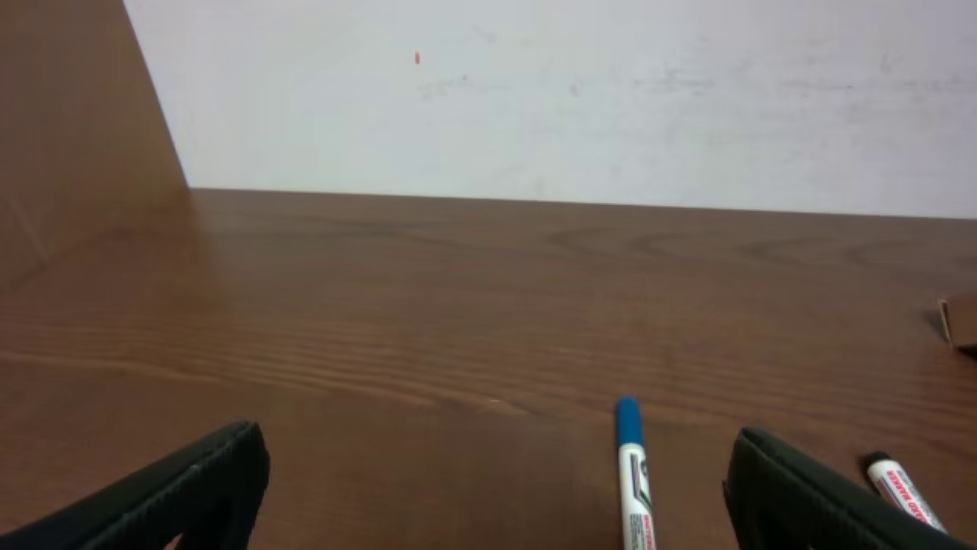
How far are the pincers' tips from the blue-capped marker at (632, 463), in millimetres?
200 mm.
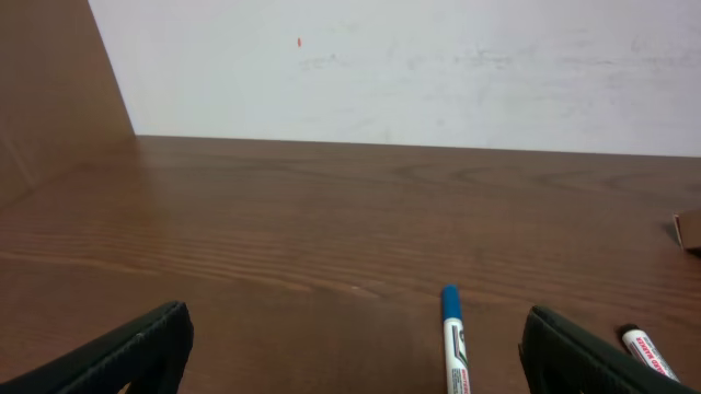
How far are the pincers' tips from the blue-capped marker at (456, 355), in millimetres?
188 mm.
